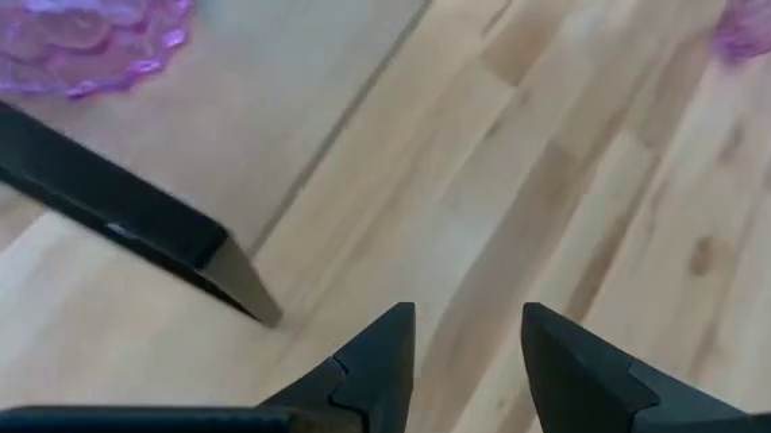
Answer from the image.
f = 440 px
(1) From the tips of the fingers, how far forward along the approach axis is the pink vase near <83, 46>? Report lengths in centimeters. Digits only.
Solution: 20.0
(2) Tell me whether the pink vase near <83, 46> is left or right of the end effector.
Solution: left
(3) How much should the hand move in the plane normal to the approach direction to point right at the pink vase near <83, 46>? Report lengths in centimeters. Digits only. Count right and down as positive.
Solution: (-23.1, -8.1)
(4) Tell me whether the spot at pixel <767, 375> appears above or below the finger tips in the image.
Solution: below
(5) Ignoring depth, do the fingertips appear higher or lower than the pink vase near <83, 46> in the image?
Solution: lower
